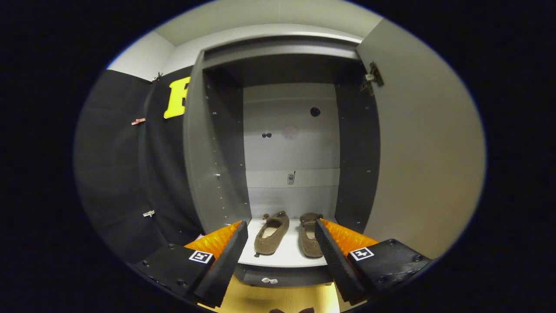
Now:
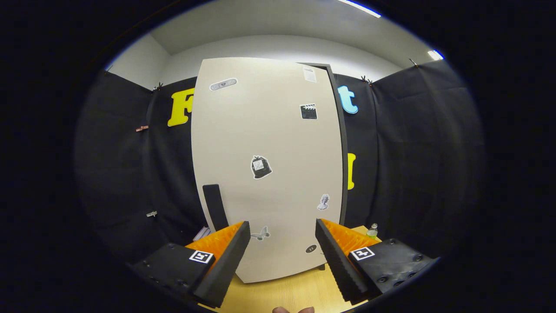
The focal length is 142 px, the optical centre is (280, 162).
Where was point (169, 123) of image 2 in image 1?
[166, 115]
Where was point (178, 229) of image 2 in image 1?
[177, 229]
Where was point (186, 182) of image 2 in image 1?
[183, 179]
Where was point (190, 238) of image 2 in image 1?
[189, 238]
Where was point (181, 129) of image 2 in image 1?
[176, 120]
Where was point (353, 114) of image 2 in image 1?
hidden
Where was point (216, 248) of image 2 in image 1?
on the gripper
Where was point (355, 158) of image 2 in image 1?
hidden
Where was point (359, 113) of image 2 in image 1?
hidden
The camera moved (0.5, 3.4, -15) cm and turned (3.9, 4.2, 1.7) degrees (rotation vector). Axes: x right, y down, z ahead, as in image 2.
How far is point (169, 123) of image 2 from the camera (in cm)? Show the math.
Match in image 1: (166, 115)
Lens distortion: too large to triangulate
Estimated depth ≈ 78.3 cm
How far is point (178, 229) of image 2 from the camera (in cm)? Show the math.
Match in image 1: (177, 229)
Lens distortion: too large to triangulate
Estimated depth ≈ 76.4 cm
